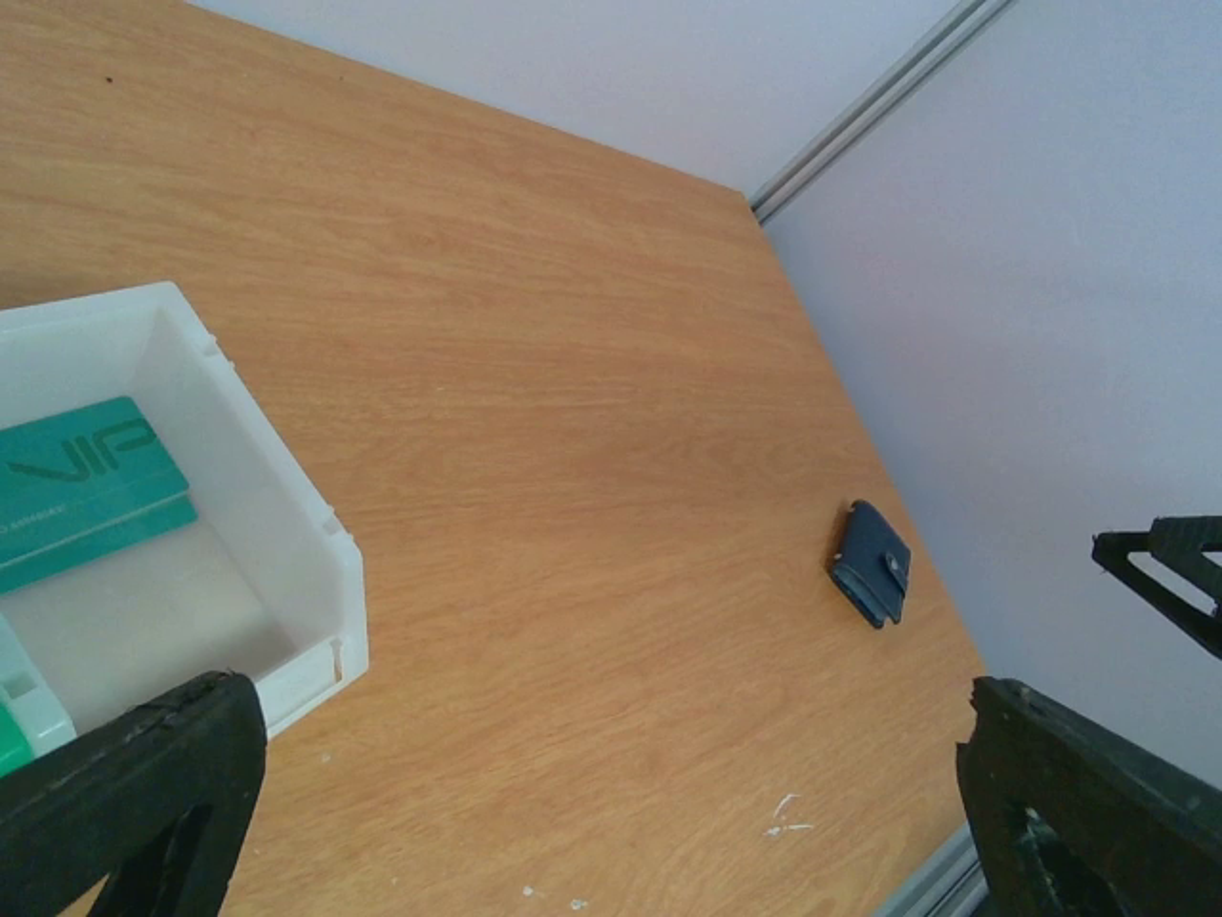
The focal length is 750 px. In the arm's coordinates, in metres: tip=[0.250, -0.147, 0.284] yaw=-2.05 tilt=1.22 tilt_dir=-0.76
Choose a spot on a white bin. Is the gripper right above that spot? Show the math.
White bin: at (289, 554)
Going straight down, the gripper lands: below the picture
Error right in the picture ~ 0.000 m
Error up in the picture ~ 0.130 m
Picture right, in the arm's axes = (cos(yaw), sin(yaw)) = (cos(-2.05), sin(-2.05)) = (-0.461, -0.887)
Picture up, in the arm's axes = (-sin(yaw), cos(yaw)) = (0.887, -0.461)
Move = error right * picture right + error up * picture up = 0.000 * (-0.461, -0.887) + 0.130 * (0.887, -0.461) = (0.115, -0.060) m
Goal = tip + move = (0.250, -0.147) + (0.115, -0.060) = (0.365, -0.207) m
Length of the move = sqrt(0.115**2 + (-0.060)**2) = 0.130 m
Lined up (within 0.02 m)? 0.130 >= 0.02, so no
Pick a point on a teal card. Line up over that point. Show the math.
Teal card: at (86, 488)
Going straight down, the gripper lands: below the picture
Error right in the picture ~ -0.082 m
Error up in the picture ~ 0.150 m
Picture right, in the arm's axes = (cos(yaw), sin(yaw)) = (cos(-2.05), sin(-2.05)) = (-0.461, -0.887)
Picture up, in the arm's axes = (-sin(yaw), cos(yaw)) = (0.887, -0.461)
Move = error right * picture right + error up * picture up = -0.082 * (-0.461, -0.887) + 0.150 * (0.887, -0.461) = (0.171, 0.004) m
Goal = tip + move = (0.250, -0.147) + (0.171, 0.004) = (0.421, -0.143) m
Length of the move = sqrt(0.171**2 + 0.004**2) = 0.171 m
Lined up to begin with (within 0.02 m)? 0.171 >= 0.02, so no
